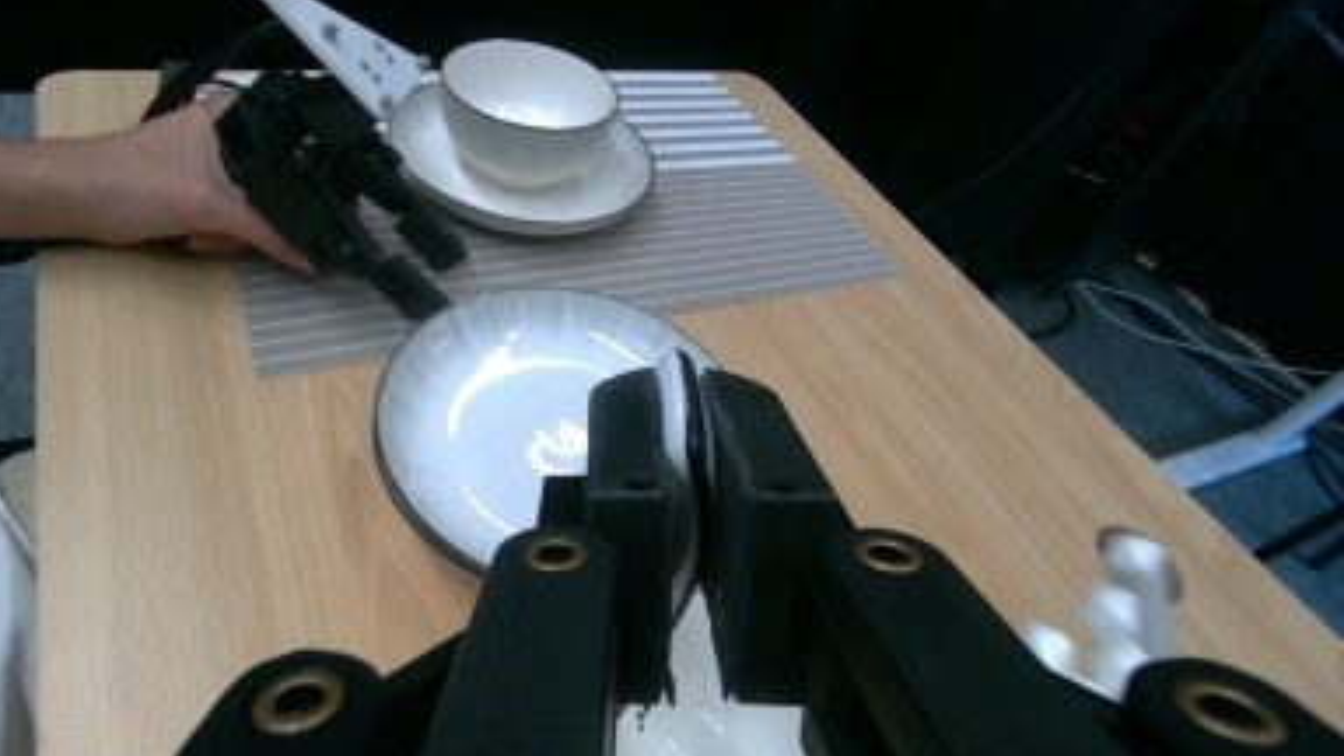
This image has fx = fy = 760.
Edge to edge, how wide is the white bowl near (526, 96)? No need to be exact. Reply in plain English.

The span of the white bowl near (526, 96) from edge to edge is 11 cm.

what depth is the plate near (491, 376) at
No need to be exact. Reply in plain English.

Relative to the camera, the plate near (491, 376) sits at a depth of 39 cm.

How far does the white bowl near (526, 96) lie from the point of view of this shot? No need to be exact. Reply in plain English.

The camera is separated from the white bowl near (526, 96) by 53 cm.

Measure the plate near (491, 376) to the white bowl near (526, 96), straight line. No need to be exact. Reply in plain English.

The direct distance between the plate near (491, 376) and the white bowl near (526, 96) works out to 24 cm.

